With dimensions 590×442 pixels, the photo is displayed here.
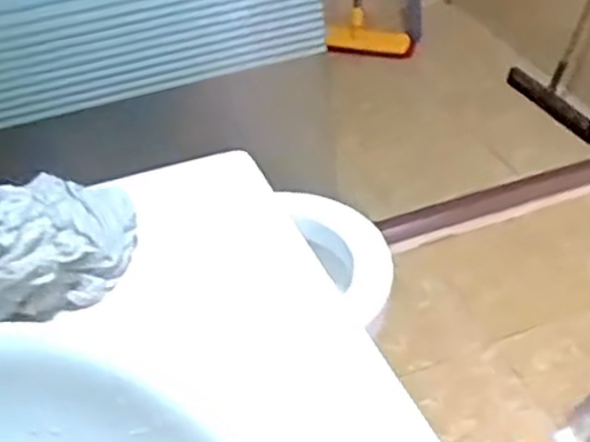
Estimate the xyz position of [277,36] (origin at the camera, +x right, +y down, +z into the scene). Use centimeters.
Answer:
(-2.9, -31.3, 147.4)

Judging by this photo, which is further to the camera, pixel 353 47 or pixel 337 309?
pixel 353 47

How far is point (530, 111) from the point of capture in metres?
2.324

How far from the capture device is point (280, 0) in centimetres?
140.4

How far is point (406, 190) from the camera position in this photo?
87.70 inches

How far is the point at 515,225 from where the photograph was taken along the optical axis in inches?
68.08

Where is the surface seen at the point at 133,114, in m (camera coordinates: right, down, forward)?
(-0.377, -0.250, 2.035)

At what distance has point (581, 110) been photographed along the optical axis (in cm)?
208.5

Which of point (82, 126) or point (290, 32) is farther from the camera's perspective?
point (82, 126)

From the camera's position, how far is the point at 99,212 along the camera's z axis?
1.590 ft

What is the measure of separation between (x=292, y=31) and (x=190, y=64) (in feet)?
0.649

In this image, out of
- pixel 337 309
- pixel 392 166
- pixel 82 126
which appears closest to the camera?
pixel 337 309

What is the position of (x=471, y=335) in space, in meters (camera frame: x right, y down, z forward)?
(0.302, 0.197, 1.478)

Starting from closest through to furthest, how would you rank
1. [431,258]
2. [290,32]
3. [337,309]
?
[337,309], [290,32], [431,258]

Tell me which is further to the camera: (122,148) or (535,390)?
(122,148)

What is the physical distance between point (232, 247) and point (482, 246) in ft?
2.364

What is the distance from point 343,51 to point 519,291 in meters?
0.997

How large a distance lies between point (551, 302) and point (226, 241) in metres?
0.695

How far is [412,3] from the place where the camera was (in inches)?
97.47

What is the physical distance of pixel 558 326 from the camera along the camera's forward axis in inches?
58.24

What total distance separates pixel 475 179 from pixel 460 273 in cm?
74.0

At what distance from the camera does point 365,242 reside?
1088 mm

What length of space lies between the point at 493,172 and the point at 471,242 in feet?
2.143
